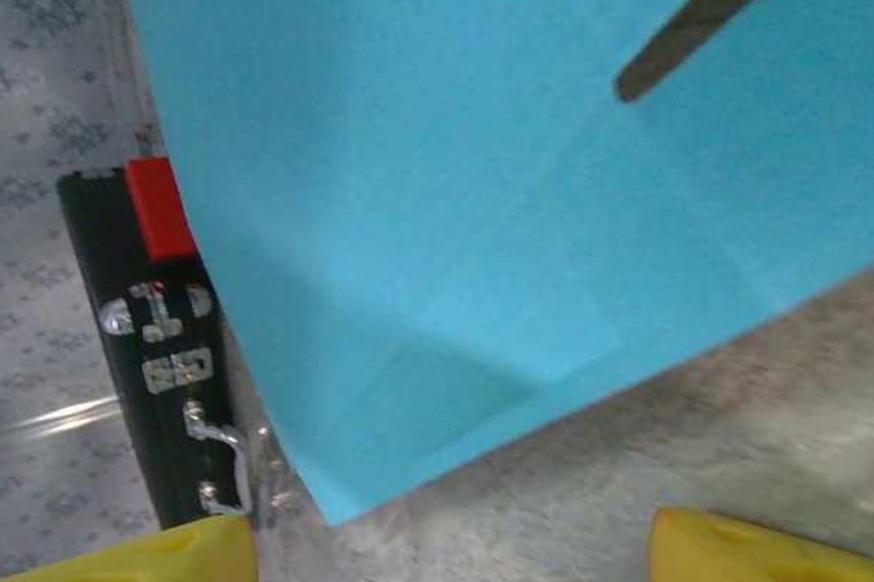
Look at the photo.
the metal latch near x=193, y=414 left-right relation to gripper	Left.
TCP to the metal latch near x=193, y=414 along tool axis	26.5 centimeters.
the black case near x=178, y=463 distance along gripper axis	26.9 centimeters.
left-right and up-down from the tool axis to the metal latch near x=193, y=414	18.0 centimeters to the left, then 15.3 centimeters down.
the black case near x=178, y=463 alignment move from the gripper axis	20.3 centimeters to the left, then 20.0 centimeters down.
